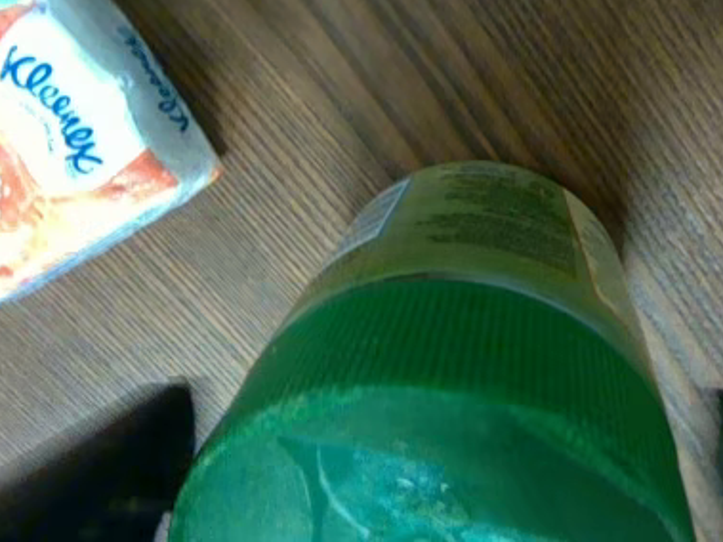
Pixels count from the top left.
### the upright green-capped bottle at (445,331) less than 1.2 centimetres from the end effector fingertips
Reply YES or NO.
NO

